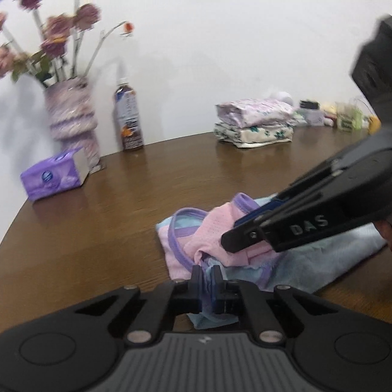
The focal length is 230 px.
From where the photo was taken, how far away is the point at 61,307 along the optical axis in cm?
16.6

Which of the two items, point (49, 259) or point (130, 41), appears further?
point (130, 41)

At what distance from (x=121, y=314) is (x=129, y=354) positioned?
0.083 ft

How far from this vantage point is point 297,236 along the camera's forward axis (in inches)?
4.18

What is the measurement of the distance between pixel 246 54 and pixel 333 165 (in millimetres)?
708

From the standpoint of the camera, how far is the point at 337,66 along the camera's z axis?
780 millimetres

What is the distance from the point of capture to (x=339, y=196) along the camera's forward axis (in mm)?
82

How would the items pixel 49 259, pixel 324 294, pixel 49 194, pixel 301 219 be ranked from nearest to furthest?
1. pixel 301 219
2. pixel 324 294
3. pixel 49 259
4. pixel 49 194

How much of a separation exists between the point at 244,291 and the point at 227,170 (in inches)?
12.73

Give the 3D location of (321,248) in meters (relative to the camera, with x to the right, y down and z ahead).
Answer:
(0.117, 0.047, 0.180)

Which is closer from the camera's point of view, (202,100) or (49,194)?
(49,194)

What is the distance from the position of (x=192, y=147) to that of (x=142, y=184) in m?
0.22

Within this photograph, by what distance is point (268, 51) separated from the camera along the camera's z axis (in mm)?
671

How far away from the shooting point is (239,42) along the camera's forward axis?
63.0 centimetres

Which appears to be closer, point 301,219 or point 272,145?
point 301,219

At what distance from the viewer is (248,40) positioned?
63.6 cm

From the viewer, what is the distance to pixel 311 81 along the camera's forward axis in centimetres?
77.5

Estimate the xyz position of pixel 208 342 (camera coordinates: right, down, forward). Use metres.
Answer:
(0.003, 0.040, 0.052)

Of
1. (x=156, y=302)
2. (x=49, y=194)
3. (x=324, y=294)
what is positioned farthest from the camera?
(x=49, y=194)

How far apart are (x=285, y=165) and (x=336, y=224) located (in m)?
0.34

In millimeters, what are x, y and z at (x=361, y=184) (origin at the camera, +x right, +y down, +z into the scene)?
(67, -6, 73)

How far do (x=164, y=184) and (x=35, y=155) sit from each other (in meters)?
0.50

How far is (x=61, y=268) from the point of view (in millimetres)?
214
